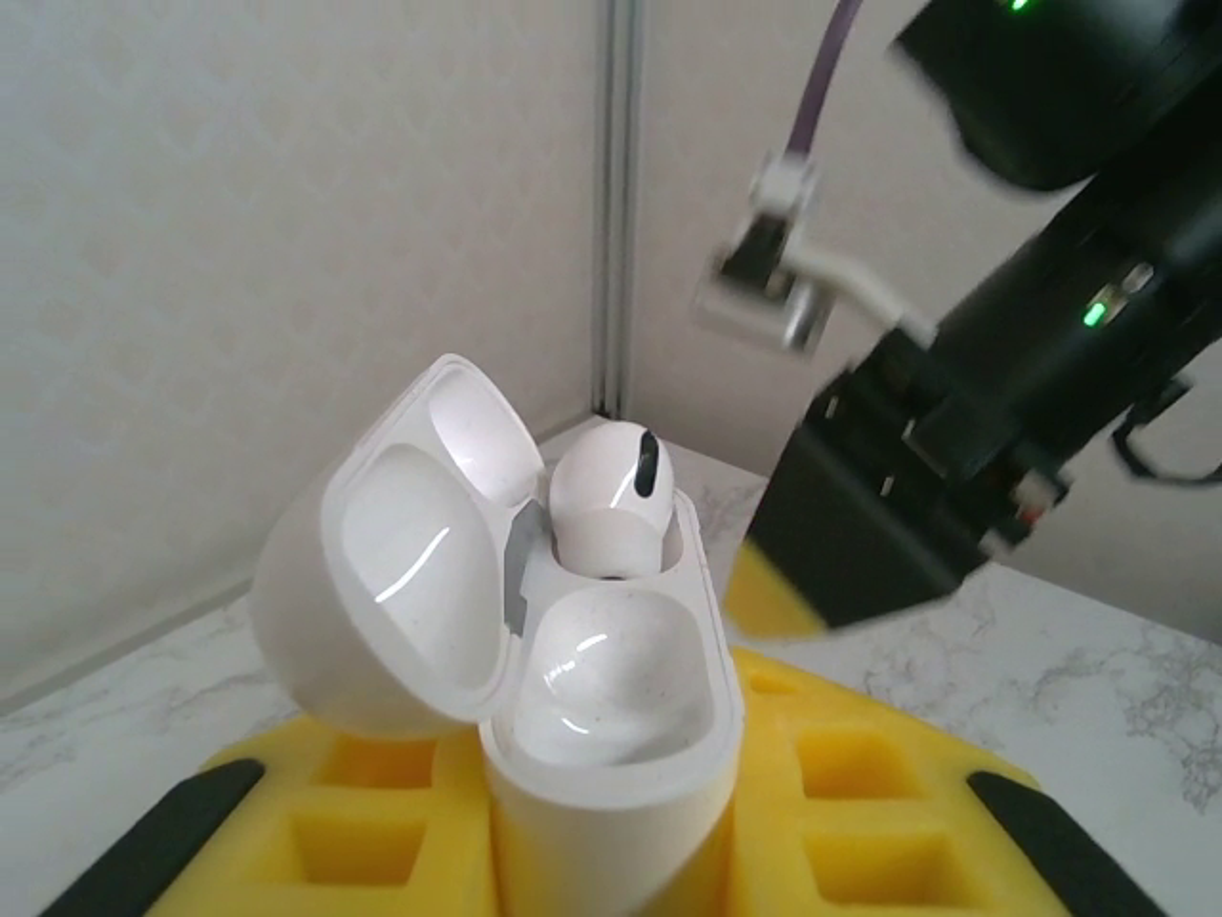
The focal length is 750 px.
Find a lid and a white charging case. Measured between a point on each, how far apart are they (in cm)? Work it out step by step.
Lid: at (379, 612), depth ≈ 5.5 cm
White charging case: at (417, 610), depth ≈ 6.1 cm
Difference in the image plane ≈ 0.2 cm
Depth difference = 6.1 − 5.5 = 0.6 cm
Straight-line distance = √(difference in the image plane² + depth difference²) = √(0.2² + 0.6²) = 0.6 cm
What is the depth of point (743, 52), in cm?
70.2
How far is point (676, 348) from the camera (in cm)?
87.8
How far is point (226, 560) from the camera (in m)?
0.604
